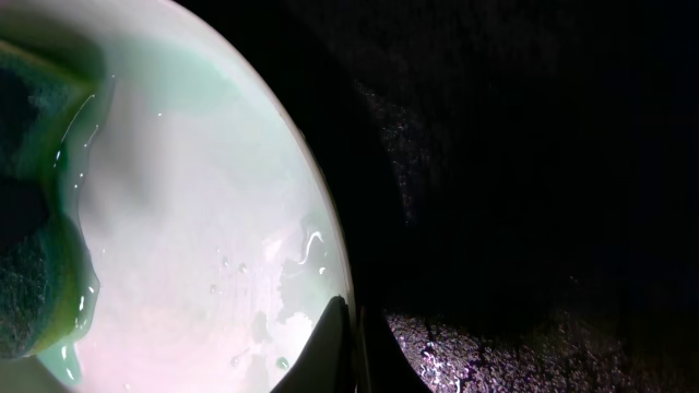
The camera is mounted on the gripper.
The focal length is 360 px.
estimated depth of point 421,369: 4 inches
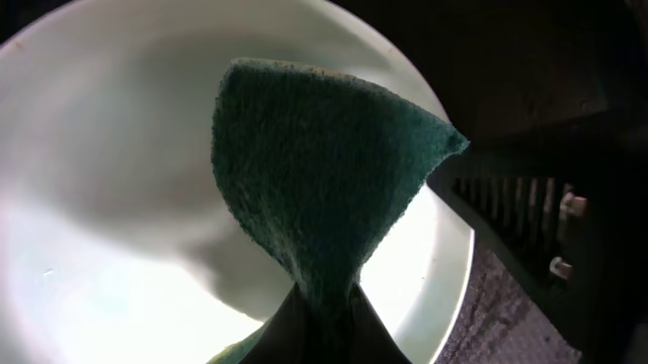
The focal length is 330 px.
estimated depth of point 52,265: 5 inches
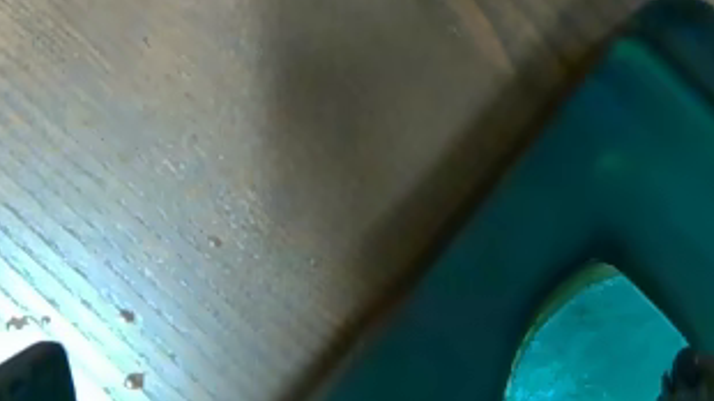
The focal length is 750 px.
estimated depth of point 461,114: 11 inches
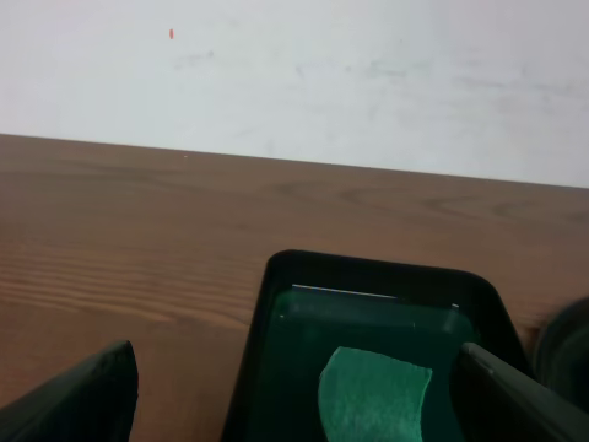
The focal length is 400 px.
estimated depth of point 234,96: 22 inches
